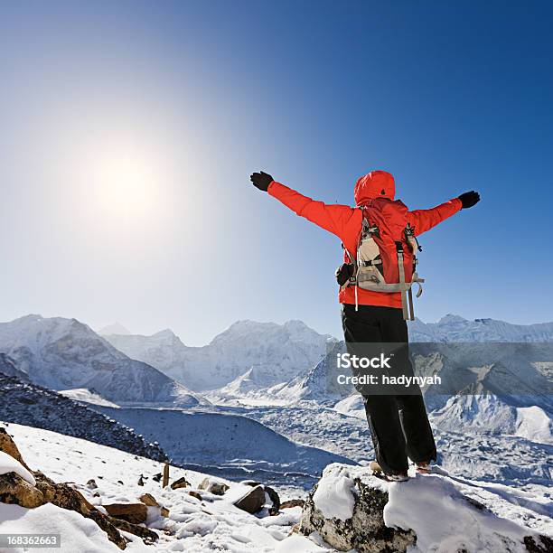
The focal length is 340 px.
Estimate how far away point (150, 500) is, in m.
5.87
